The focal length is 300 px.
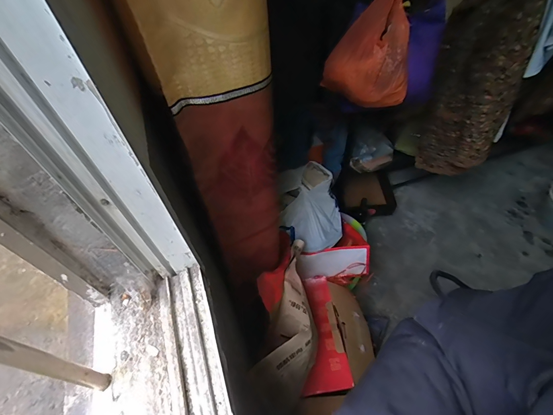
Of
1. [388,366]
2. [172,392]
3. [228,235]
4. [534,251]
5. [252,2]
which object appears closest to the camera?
[388,366]

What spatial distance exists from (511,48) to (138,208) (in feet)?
3.59

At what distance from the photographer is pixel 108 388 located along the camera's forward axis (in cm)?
37.2

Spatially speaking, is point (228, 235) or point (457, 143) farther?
point (457, 143)

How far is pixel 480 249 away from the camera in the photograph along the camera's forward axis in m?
1.60

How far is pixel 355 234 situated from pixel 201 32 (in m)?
0.95

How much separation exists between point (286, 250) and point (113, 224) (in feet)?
2.42

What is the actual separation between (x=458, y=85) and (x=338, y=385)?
3.184 feet

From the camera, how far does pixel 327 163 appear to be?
132.7 cm

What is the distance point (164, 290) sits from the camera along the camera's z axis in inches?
17.42

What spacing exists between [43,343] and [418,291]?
1735 millimetres

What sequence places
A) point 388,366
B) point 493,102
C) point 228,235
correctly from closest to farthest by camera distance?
point 388,366 < point 228,235 < point 493,102

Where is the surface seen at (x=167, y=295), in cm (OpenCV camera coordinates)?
(-15.6, 12.7, 43.8)

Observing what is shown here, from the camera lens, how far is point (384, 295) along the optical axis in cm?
142.2

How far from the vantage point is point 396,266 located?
1520 millimetres

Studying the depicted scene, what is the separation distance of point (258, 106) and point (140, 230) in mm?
225

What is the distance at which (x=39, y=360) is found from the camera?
28.2 cm

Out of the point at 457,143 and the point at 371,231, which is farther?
the point at 371,231

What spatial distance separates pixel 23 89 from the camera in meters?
0.22

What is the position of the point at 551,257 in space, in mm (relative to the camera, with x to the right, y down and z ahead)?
(1386, 254, 1536)

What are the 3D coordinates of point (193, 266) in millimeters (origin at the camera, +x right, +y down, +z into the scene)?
(-124, 87, 454)

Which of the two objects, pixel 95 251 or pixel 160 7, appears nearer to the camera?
pixel 160 7

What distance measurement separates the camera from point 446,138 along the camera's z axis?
1.12 meters
